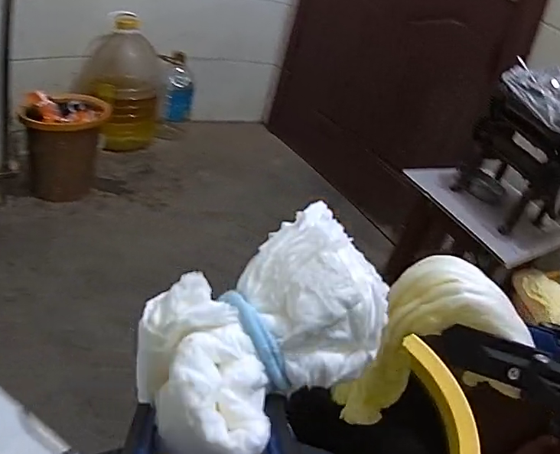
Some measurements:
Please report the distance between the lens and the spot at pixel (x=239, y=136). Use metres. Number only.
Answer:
2.02
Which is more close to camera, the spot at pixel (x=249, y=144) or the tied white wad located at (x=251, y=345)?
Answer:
tied white wad located at (x=251, y=345)
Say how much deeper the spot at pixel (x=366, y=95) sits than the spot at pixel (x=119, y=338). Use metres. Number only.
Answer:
0.72
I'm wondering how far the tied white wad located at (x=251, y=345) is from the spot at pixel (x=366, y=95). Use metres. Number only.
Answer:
1.66
